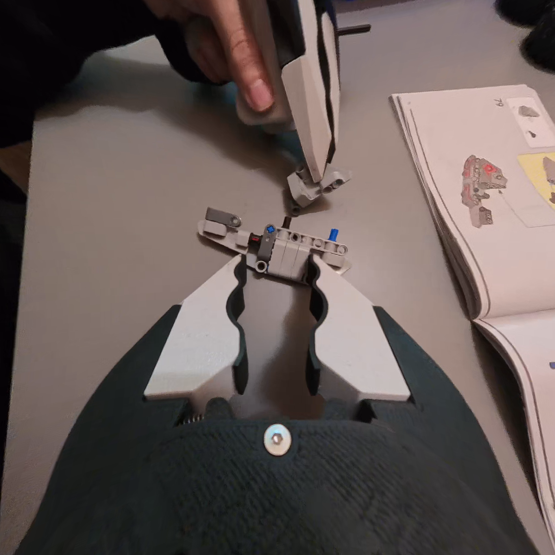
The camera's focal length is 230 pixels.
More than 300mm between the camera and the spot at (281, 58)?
no
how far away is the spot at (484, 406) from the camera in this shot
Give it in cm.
13.7cm
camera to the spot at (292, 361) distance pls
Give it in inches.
5.6in
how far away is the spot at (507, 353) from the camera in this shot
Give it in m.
0.130m
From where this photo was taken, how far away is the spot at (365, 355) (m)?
0.073m
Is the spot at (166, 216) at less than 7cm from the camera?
no
